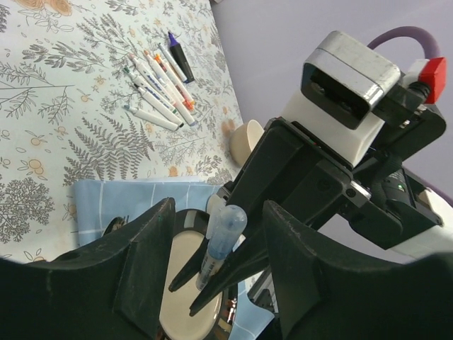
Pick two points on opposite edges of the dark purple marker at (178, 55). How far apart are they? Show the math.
Physical size: about 9.4 cm
Edges: (168, 34), (191, 80)
Size in pixels = sqrt((191 - 168)^2 + (80 - 34)^2) = 51 px
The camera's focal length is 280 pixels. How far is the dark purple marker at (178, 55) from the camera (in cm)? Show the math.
Depth = focal length * physical size / size in pixels = 280 * 9.4 / 51 = 51.6 cm
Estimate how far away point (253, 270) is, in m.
0.192
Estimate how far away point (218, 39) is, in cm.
73.0
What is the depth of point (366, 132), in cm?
16.4
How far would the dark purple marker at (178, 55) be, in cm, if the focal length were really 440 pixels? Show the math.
Depth = focal length * physical size / size in pixels = 440 * 9.4 / 51 = 81.1 cm
